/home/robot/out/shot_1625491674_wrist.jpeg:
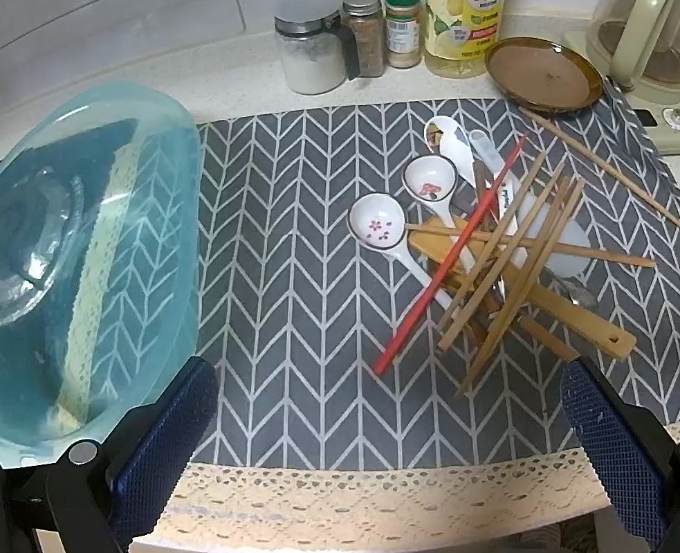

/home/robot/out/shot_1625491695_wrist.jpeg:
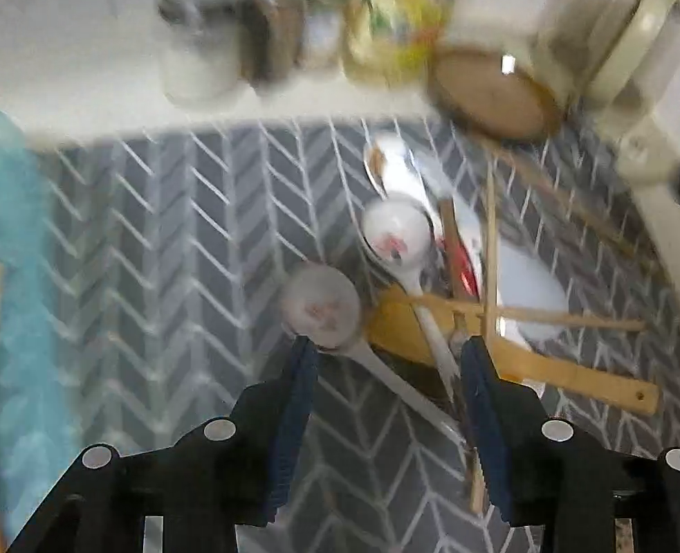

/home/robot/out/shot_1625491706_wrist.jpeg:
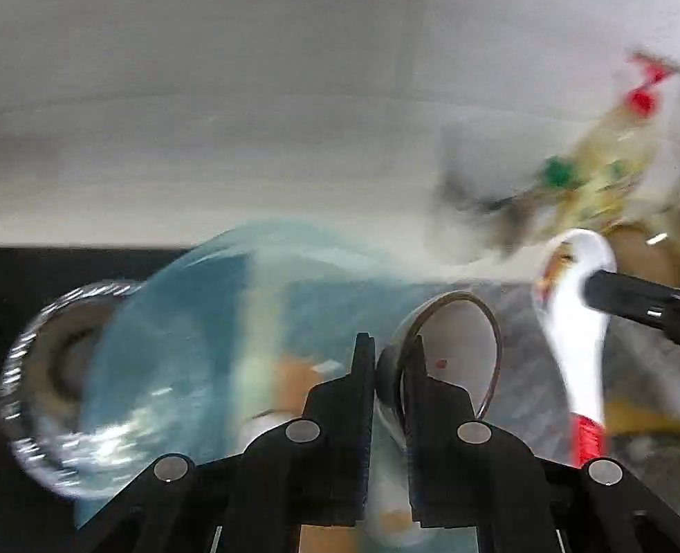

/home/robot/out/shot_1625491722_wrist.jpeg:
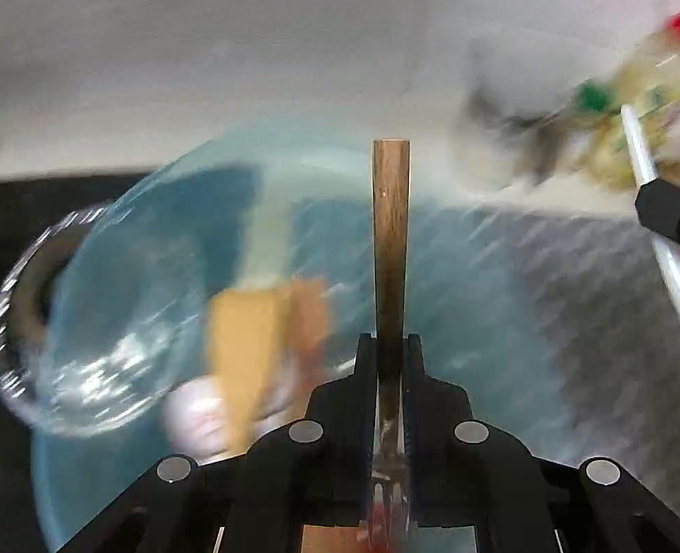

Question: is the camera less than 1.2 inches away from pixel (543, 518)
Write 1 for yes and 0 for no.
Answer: 0

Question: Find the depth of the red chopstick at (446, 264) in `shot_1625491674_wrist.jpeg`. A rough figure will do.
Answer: About 13 inches.

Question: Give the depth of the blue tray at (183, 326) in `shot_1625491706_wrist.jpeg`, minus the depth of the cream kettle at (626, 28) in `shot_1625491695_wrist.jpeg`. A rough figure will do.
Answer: 5 inches.

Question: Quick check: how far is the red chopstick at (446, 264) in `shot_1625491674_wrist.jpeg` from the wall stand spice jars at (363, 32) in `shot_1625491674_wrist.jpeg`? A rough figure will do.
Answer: About 11 inches.

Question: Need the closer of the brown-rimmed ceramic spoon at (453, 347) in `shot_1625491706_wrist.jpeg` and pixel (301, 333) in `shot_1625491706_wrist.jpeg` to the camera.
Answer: The brown-rimmed ceramic spoon at (453, 347) in `shot_1625491706_wrist.jpeg`.

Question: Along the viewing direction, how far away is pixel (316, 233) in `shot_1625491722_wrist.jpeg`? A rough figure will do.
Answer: About 15 inches.

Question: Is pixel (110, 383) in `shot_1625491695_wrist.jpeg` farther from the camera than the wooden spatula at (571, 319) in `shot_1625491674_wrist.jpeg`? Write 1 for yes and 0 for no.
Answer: 0

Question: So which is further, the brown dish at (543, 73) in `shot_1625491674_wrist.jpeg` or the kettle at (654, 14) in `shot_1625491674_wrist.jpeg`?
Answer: The brown dish.

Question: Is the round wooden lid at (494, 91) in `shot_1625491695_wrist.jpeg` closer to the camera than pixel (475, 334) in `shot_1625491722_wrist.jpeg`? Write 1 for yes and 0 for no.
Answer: 0

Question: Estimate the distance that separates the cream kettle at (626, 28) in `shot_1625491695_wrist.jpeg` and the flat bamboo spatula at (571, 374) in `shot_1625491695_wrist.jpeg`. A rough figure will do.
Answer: About 11 inches.

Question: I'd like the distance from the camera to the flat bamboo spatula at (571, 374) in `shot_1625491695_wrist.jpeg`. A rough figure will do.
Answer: About 10 inches.

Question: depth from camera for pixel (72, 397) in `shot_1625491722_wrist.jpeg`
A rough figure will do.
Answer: About 11 inches.

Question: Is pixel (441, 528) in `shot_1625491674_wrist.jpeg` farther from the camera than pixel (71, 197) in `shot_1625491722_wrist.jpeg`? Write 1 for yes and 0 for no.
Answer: 0

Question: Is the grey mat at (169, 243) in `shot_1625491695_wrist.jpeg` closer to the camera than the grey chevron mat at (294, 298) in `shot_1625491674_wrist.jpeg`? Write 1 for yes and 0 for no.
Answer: 1

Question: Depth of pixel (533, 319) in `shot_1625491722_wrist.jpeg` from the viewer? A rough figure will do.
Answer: About 13 inches.

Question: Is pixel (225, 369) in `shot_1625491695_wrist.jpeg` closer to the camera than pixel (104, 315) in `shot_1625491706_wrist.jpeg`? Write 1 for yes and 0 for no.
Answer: 1

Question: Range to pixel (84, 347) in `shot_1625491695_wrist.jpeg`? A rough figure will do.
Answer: About 9 inches.

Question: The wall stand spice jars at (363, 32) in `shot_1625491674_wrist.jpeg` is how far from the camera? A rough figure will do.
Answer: About 16 inches.

